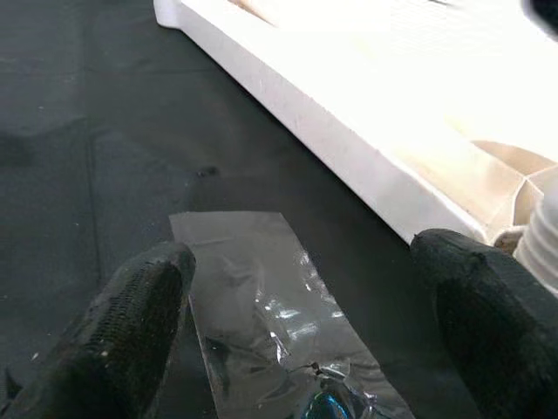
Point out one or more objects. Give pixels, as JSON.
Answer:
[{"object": "clear plastic bag", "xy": [271, 332]}]

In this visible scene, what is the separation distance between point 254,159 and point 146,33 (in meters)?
0.225

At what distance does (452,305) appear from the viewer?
0.079 meters

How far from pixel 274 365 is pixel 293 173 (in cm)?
12.6

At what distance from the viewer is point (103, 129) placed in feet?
0.750

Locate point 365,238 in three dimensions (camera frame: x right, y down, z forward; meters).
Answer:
(0.043, 0.016, 0.181)

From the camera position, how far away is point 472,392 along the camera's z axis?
0.071 meters

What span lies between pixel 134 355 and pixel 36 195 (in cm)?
15.7

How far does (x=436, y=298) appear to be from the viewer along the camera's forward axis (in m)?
0.086

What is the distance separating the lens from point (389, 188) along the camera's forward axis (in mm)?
176

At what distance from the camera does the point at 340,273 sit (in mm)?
160

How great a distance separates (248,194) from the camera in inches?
7.77

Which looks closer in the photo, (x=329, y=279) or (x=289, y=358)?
(x=289, y=358)

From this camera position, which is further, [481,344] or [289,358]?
[289,358]

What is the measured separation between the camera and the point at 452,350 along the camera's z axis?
7.8cm

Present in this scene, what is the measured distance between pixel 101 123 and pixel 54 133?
0.028 meters

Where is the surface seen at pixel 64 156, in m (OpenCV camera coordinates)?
(-0.126, -0.030, 0.205)

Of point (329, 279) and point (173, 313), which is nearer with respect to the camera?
point (173, 313)
